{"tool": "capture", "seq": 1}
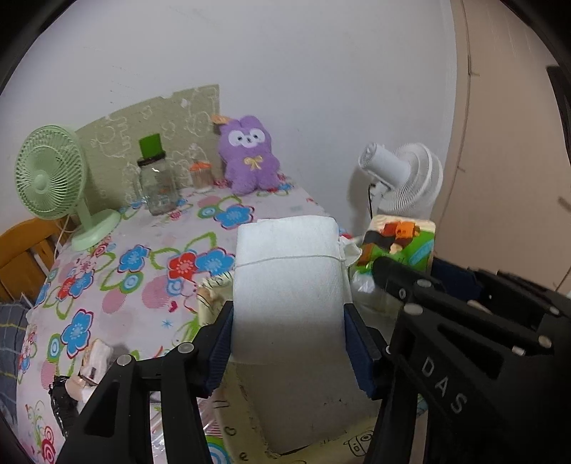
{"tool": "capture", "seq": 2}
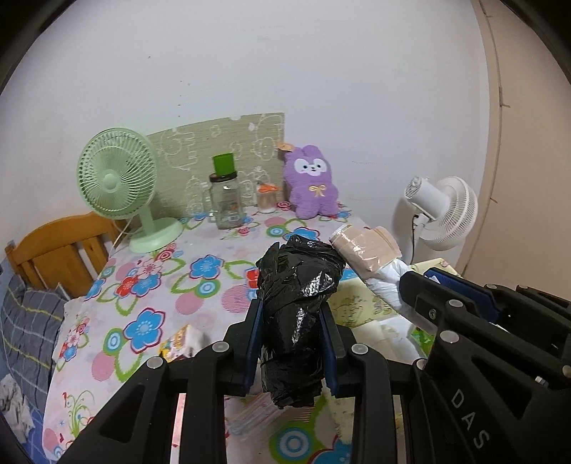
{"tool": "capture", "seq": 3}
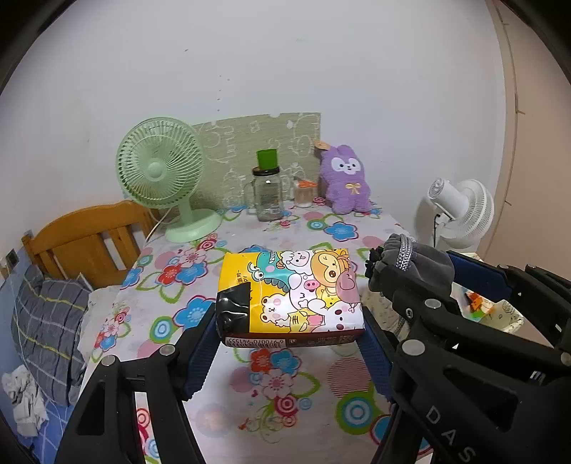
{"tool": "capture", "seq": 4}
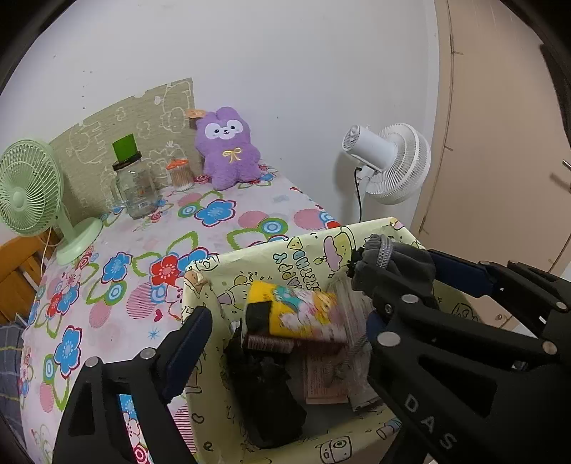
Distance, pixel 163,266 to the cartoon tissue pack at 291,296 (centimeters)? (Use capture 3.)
~45.1cm
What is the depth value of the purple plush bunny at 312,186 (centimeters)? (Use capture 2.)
~55.8cm
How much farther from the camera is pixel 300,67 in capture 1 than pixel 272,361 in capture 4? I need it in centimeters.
33.9cm
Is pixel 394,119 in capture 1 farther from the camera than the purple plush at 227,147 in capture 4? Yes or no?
yes
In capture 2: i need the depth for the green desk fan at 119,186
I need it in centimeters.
~34.8cm
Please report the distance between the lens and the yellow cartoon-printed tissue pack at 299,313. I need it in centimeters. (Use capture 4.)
~15.1cm
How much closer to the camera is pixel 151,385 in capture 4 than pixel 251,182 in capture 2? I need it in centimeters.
59.8cm
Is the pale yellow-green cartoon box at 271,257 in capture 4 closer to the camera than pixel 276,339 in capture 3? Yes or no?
no
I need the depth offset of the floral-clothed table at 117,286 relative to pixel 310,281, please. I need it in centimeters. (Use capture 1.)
~17.3cm
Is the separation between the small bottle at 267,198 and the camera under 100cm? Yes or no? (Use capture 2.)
yes
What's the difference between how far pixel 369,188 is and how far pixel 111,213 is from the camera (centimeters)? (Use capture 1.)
~19.6cm
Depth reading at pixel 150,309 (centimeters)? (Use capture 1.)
~25.5cm
